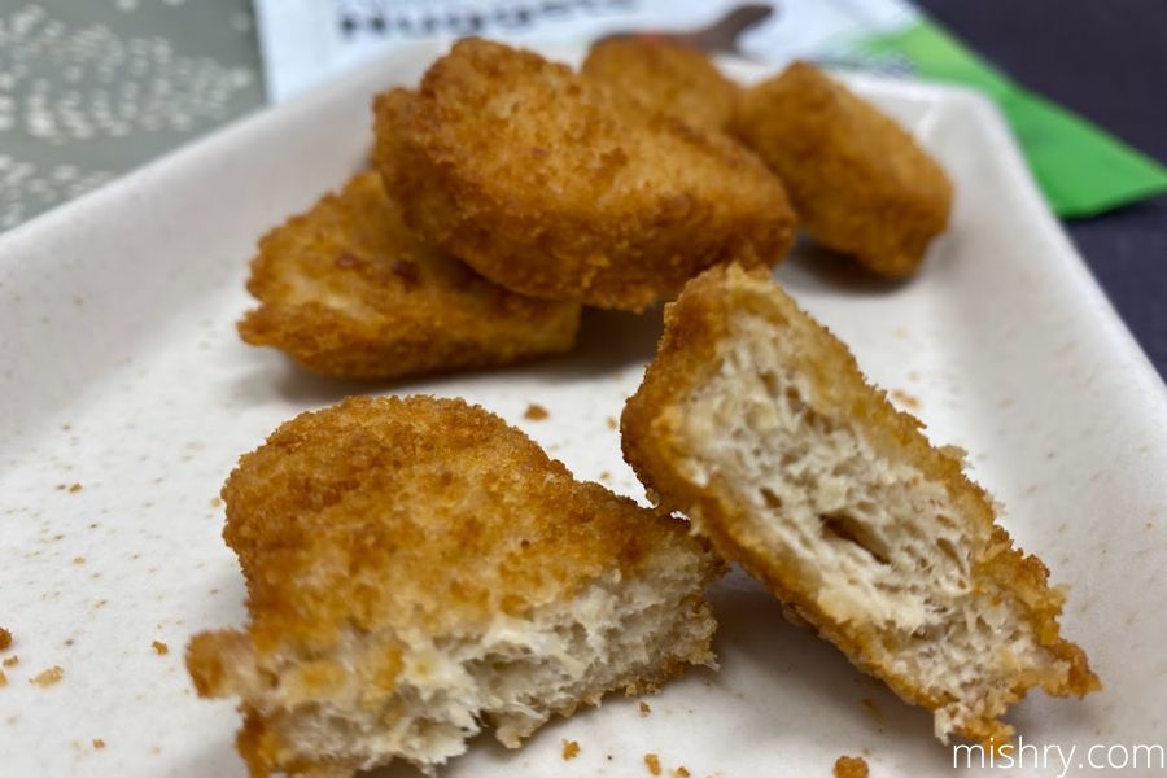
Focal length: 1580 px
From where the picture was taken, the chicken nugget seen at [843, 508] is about 0.117 m away.
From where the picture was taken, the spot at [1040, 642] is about 0.119 m away.
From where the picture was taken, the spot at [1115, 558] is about 0.127 m away.
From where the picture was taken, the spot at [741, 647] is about 0.129 m away.
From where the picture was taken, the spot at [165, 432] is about 0.153 m away.
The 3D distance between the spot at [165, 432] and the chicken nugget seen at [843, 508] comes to 0.070 m.
